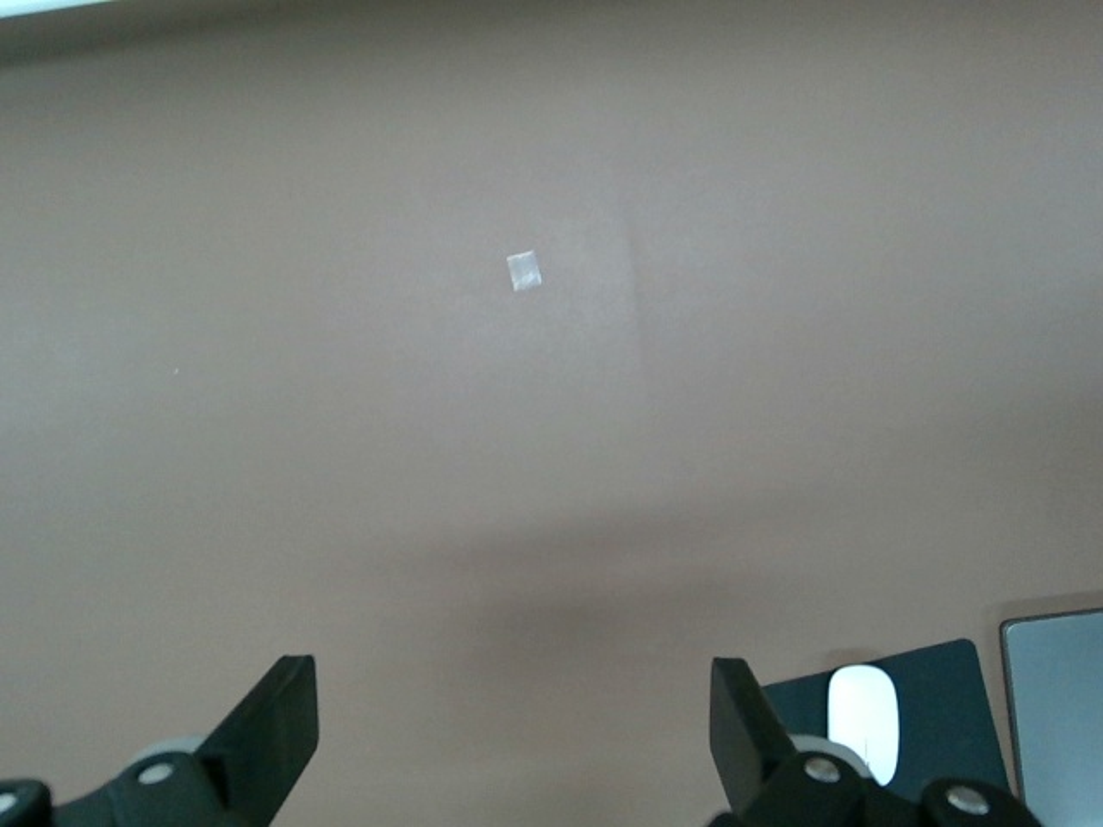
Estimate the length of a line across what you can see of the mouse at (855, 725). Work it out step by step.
Real size ≈ 6.0 cm
Edges: (828, 725), (898, 725)
Size in pixels = 898 - 828 = 70 px
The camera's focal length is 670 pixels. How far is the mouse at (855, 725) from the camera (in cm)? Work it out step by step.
Depth = focal length * real size / size in pixels = 670 * 6.0 / 70 = 57.4 cm
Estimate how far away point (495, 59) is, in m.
0.56
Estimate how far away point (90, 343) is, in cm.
59.8
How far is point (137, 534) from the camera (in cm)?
60.9
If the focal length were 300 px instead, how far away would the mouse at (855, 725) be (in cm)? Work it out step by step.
Depth = focal length * real size / size in pixels = 300 * 6.0 / 70 = 25.7 cm
